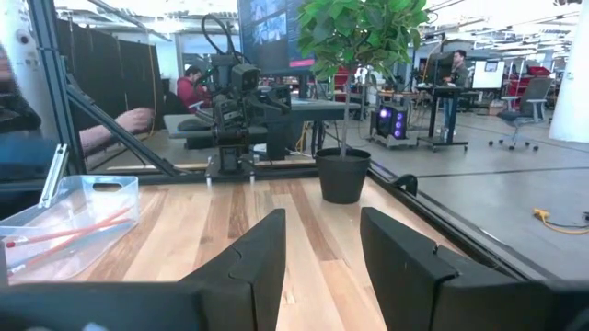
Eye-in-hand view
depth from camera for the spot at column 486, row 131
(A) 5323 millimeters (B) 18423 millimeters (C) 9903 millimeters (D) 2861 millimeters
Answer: A
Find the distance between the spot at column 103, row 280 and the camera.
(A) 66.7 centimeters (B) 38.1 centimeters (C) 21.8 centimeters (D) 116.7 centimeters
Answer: B
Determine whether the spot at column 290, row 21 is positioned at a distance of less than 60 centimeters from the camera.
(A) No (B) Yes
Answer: A
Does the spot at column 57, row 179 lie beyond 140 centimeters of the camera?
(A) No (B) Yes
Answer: A
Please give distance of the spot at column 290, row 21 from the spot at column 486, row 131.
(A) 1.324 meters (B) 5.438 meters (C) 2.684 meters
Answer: B
